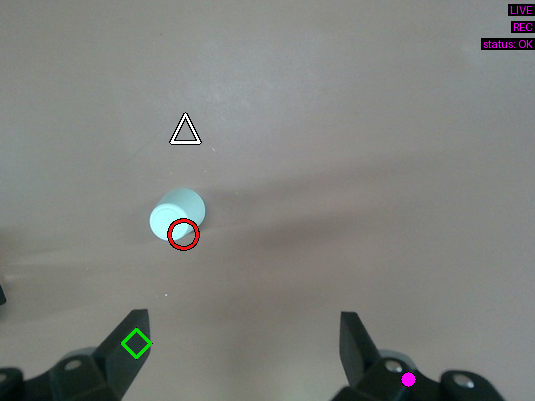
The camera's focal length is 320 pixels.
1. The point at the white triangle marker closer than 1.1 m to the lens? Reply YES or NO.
YES.
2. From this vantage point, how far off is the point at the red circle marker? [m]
0.47 m.
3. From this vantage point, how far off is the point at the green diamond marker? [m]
0.14 m.
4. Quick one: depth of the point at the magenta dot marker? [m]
0.10 m.
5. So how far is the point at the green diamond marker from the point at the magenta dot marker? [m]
0.11 m.
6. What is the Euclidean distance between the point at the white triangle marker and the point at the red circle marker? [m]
0.17 m.
